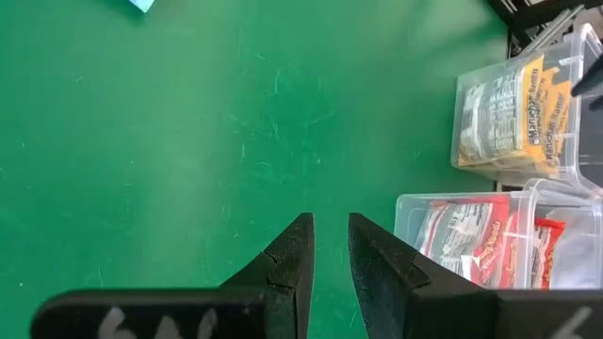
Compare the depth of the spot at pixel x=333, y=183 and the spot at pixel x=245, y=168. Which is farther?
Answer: spot at pixel x=333, y=183
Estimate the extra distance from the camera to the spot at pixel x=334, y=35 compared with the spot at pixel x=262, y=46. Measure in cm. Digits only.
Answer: 5.0
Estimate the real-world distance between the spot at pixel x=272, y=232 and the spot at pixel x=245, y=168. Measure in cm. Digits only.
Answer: 6.4
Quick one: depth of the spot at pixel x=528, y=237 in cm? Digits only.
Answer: 24.9
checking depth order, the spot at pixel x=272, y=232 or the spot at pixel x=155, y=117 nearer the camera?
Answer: spot at pixel x=155, y=117
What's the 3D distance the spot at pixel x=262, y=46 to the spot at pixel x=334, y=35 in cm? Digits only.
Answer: 9.1
